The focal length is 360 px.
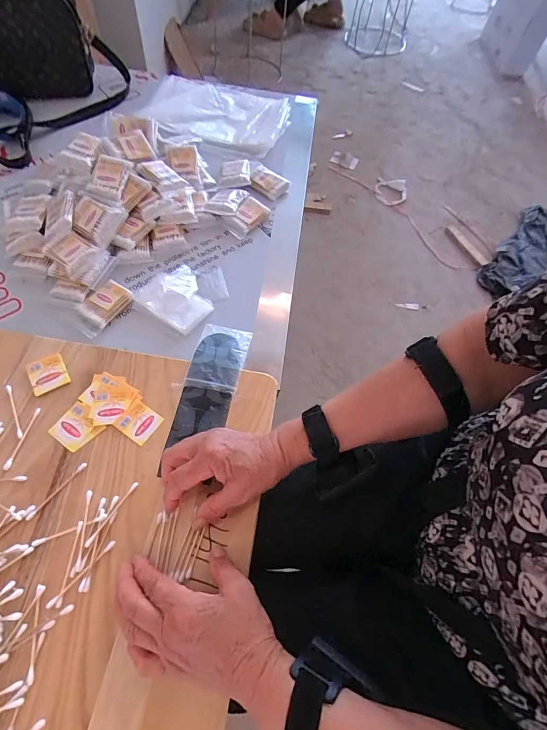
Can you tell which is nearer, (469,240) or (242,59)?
(469,240)

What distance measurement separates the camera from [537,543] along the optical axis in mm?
189

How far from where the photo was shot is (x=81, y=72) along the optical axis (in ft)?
2.548

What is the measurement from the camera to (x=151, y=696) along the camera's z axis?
28.4cm

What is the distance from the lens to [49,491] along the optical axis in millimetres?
359

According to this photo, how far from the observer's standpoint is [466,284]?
1.272m

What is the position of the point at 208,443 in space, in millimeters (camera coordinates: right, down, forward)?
(-63, 76, 342)

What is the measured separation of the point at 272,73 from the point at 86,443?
2.460m

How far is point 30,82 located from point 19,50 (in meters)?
0.057

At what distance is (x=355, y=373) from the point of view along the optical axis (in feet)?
3.536

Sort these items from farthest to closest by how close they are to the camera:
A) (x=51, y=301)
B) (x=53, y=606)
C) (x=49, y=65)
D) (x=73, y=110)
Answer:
(x=73, y=110) > (x=49, y=65) > (x=51, y=301) > (x=53, y=606)

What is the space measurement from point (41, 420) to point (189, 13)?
8.074 feet

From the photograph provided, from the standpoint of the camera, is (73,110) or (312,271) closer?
(73,110)

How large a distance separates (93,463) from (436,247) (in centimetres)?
136.3

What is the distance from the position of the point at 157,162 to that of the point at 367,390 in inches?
22.46

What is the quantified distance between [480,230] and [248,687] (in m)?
1.589

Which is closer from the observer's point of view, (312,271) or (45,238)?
(45,238)

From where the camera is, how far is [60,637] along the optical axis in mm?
299

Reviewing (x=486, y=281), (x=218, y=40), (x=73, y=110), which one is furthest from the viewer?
(x=218, y=40)

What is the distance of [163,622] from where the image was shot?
0.278 meters

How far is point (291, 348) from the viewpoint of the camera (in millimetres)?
1086

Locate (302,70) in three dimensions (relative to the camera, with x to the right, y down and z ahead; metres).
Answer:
(0.169, -1.784, 2.234)

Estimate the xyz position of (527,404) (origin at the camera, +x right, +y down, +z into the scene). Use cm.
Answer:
(14.2, 2.2, 20.8)
